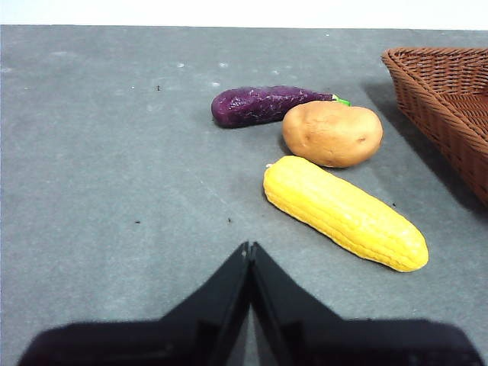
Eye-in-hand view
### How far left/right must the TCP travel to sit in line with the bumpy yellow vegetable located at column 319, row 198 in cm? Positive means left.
-5.1

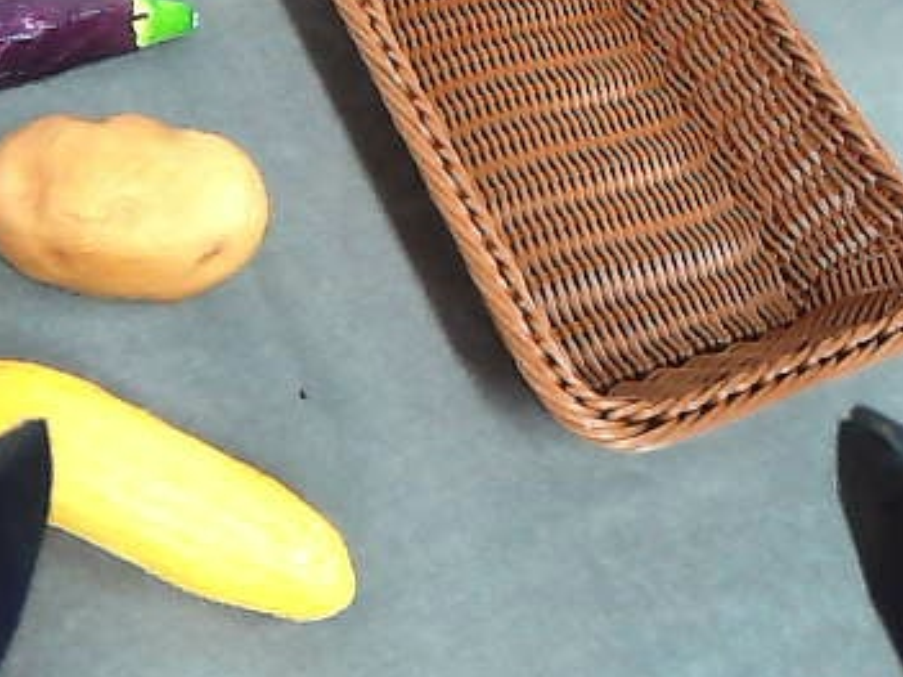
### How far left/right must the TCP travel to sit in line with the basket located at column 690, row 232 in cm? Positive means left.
-10.3

